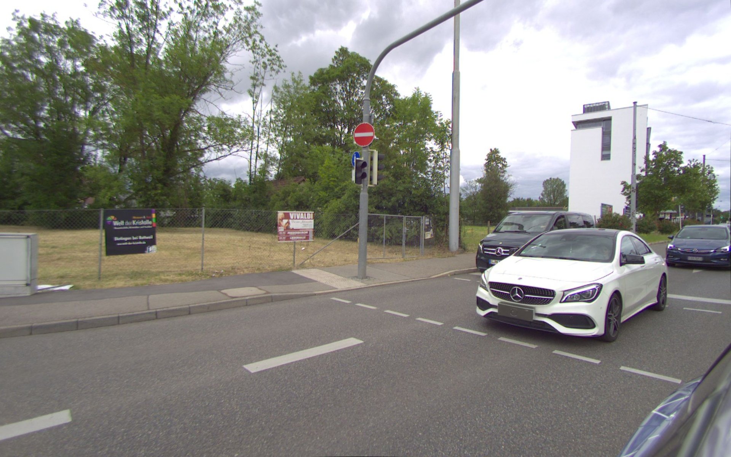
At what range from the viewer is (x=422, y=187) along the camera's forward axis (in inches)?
632

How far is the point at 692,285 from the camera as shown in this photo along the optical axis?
9.17 meters

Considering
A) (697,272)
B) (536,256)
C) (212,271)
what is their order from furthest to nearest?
(697,272), (212,271), (536,256)

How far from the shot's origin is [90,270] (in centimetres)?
906

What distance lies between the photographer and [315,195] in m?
21.3

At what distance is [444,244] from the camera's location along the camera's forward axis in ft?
52.3

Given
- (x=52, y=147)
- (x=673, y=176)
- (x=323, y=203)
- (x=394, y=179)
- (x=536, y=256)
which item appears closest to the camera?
(x=536, y=256)

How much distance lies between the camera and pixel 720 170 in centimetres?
5273

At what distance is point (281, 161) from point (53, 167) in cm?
1577

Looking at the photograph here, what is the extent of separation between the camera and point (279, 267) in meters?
10.4

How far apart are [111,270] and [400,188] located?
10109mm

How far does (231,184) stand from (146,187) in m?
10.7

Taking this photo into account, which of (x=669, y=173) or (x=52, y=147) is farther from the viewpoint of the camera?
(x=669, y=173)

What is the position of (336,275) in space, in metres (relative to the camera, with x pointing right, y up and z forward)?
(-0.63, -1.30, 9.83)

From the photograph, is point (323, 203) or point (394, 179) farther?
point (323, 203)

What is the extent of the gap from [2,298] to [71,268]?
2.97 meters

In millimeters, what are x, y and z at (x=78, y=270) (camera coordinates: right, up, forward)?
(-6784, -1066, 9094)

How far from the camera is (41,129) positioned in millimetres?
32318

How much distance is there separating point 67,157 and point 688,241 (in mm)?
35017

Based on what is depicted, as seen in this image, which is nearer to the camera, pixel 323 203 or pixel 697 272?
pixel 697 272

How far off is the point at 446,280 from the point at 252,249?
300 inches

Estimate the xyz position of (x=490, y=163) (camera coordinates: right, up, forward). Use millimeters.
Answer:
(25964, 11668, 75500)

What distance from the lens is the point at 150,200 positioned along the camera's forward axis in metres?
22.2
